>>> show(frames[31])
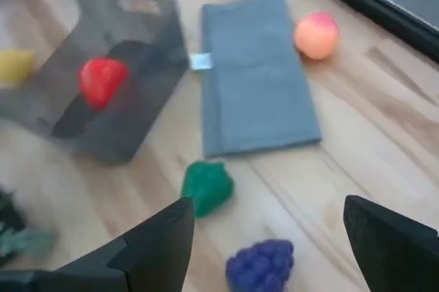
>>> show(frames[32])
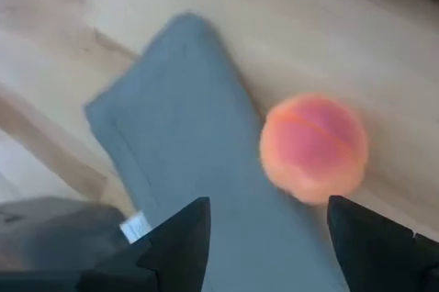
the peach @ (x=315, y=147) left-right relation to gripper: right
